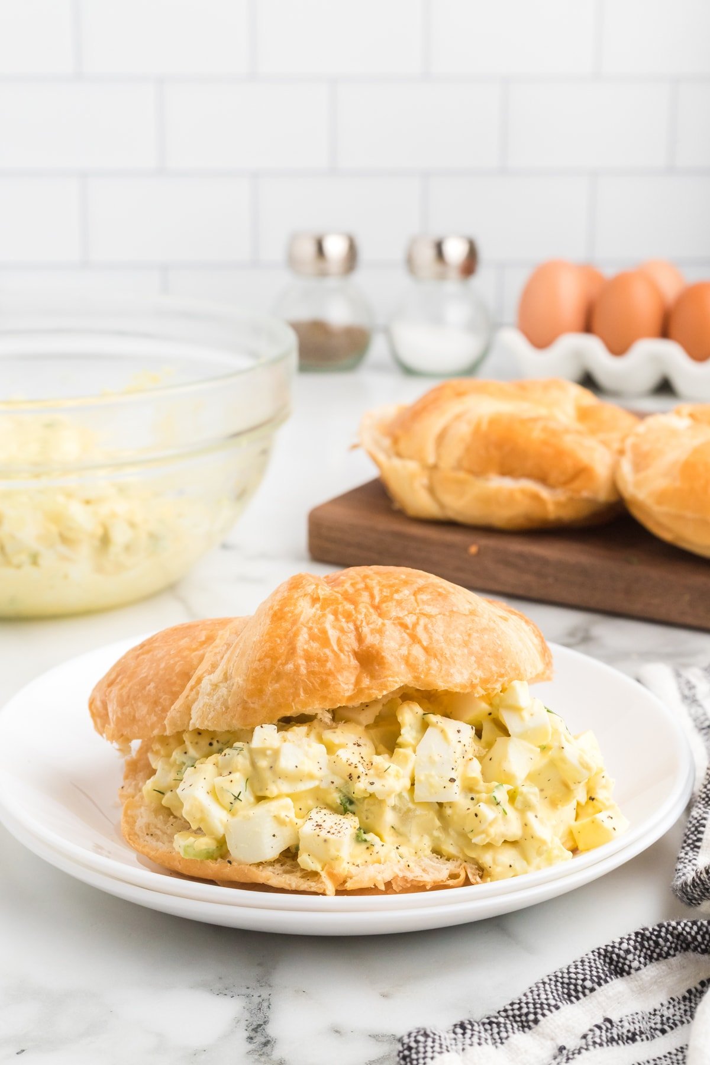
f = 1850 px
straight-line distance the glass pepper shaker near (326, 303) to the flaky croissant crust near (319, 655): 588 mm
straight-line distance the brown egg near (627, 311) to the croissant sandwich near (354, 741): 537 mm
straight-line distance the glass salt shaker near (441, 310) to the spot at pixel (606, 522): 355 mm
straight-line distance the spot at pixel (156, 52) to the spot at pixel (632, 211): 313 mm
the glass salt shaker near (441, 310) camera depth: 1045 mm
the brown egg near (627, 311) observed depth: 986 mm
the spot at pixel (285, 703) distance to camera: 494 mm
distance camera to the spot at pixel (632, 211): 1171 mm
